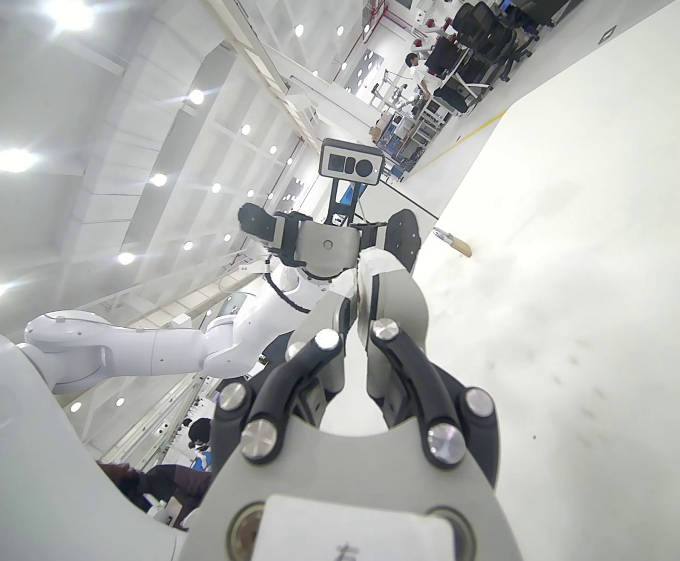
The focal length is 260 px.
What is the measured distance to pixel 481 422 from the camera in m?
0.063

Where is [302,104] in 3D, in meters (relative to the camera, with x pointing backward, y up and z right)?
(-4.777, 3.032, -0.782)

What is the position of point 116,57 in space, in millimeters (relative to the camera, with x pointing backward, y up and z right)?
(-2248, 2016, -2235)

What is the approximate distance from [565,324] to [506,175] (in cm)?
30.5

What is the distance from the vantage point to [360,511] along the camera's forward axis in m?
0.045

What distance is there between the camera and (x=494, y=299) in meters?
0.271

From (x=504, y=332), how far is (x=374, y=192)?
191.9 cm

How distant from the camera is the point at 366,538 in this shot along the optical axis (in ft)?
0.139

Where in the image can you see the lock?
[453, 242]

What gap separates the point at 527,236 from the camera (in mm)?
280

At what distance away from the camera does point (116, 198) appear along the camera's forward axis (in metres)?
3.155

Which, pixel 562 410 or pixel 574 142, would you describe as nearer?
pixel 562 410

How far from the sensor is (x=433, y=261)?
1.604 ft

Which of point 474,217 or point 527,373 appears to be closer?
point 527,373

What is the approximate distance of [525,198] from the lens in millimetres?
320

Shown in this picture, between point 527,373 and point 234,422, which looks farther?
point 527,373

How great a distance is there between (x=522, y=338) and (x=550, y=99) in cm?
42.3

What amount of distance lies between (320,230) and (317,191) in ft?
20.262
